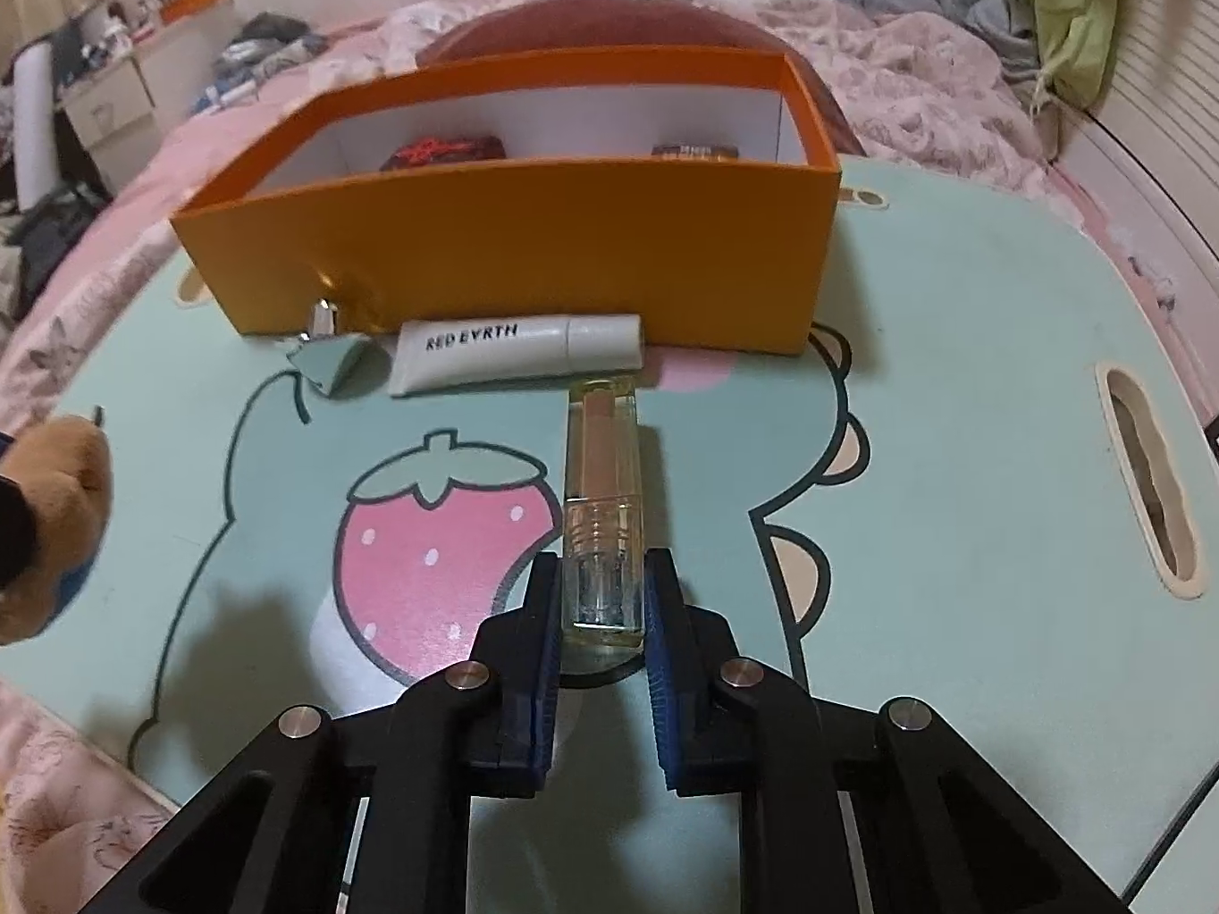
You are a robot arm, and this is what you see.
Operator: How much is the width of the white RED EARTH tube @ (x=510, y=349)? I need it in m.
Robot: 0.021 m.
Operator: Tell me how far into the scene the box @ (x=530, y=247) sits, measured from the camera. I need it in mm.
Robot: 152 mm.
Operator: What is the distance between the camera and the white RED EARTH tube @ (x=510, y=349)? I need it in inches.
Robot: 6.5 in.
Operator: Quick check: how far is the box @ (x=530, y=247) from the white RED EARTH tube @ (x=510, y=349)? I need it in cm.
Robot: 3.2 cm.
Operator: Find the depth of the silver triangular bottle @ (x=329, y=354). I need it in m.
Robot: 0.175 m.
